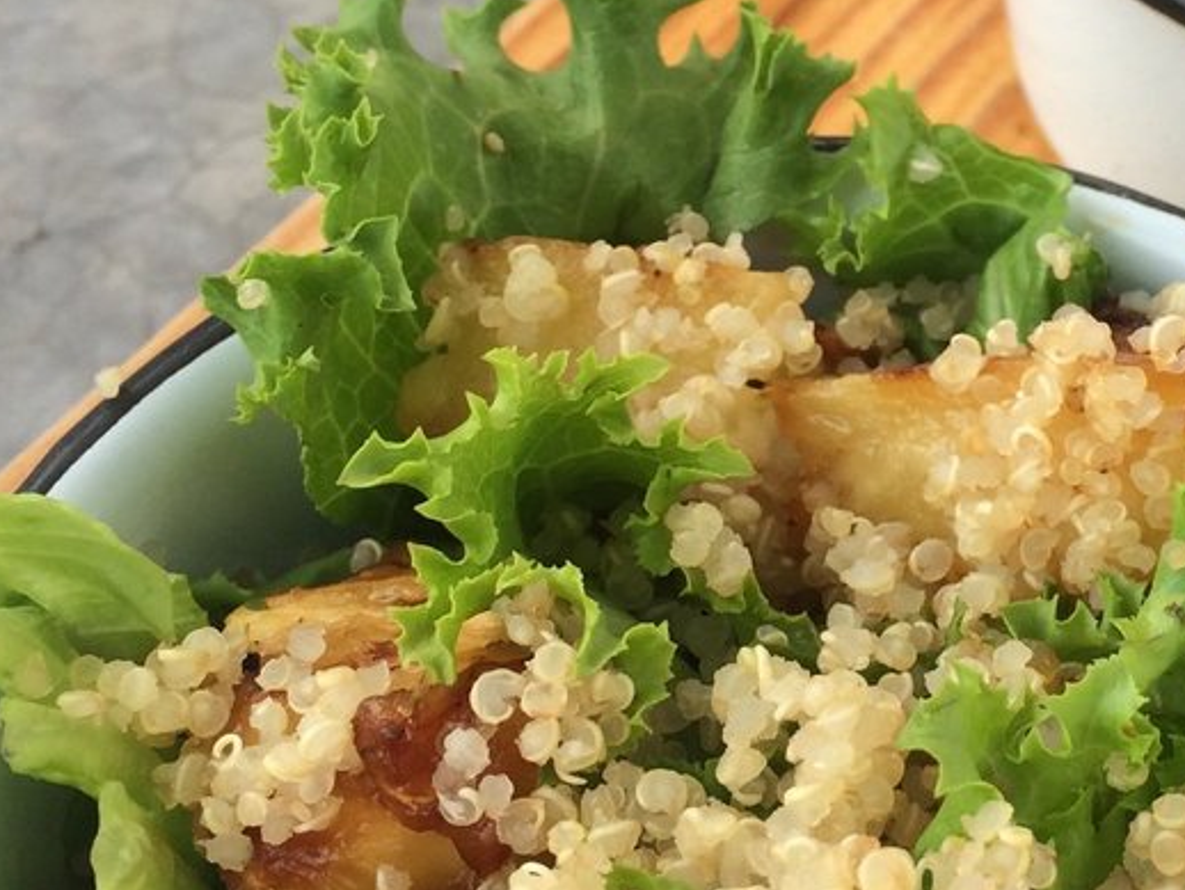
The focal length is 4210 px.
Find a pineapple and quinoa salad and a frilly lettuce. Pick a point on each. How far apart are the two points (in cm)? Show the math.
Pineapple and quinoa salad: pixel (820, 840), depth ~ 26.7 cm
Frilly lettuce: pixel (595, 181), depth ~ 32.1 cm
Difference across the image ~ 4.6 cm
Depth difference = 32.1 - 26.7 = 5.4 cm
Total distance = sqrt(difference across the image**2 + depth difference**2) = sqrt(4.6**2 + 5.4**2) = 7.1 cm
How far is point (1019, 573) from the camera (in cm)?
28.6
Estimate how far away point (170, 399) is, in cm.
29.9
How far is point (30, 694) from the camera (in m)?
0.273
